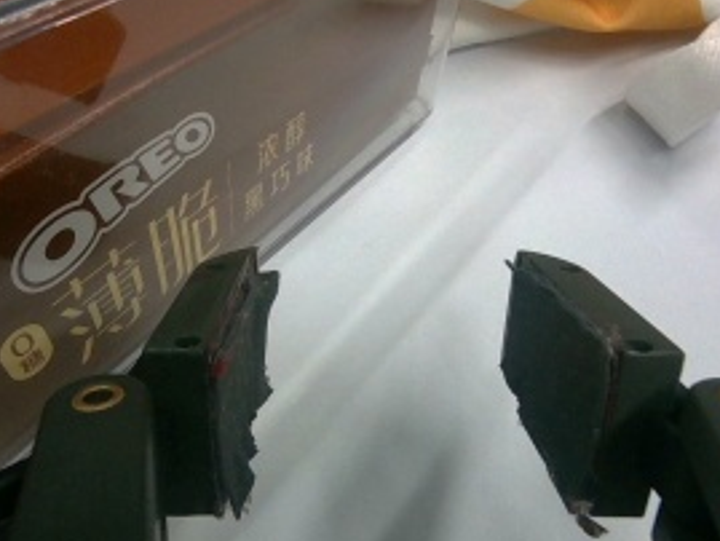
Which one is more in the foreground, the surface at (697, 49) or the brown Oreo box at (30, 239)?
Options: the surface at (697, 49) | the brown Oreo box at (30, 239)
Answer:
the brown Oreo box at (30, 239)
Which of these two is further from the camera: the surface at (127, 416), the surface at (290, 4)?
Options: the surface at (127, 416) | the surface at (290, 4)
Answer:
the surface at (290, 4)
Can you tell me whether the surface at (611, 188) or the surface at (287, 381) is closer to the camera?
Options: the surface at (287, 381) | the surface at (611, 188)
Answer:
the surface at (287, 381)
